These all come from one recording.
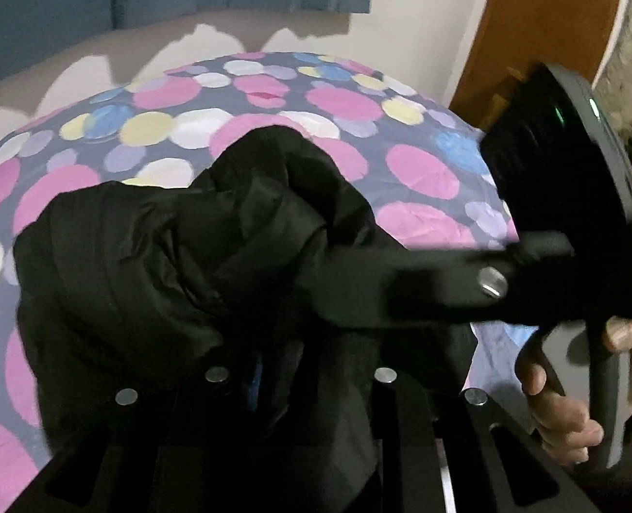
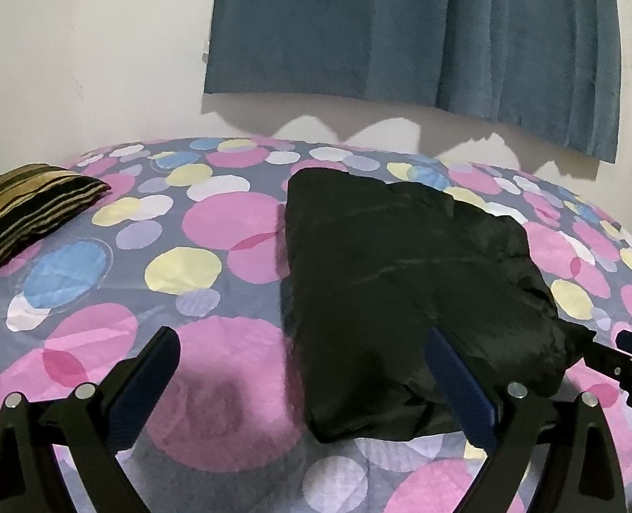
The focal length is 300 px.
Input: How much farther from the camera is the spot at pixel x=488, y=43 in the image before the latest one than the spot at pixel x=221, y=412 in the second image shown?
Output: 47.1 inches
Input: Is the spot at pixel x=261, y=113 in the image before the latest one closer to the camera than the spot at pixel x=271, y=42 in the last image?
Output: yes
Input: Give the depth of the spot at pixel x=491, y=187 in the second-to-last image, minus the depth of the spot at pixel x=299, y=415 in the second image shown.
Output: 10.8 inches
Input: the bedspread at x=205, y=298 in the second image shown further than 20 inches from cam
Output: no
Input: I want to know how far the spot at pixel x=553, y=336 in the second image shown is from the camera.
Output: about 6.3 inches
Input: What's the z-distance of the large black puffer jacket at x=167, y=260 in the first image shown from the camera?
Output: about 6.0 inches
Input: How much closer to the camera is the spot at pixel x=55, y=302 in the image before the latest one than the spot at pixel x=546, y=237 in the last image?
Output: 13.2 inches
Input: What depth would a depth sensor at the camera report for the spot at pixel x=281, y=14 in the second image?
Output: about 22.2 inches
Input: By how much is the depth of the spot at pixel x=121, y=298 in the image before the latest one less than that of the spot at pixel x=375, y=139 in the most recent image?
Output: 27.5 inches
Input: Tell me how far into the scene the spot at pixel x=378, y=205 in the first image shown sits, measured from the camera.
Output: about 14.9 inches
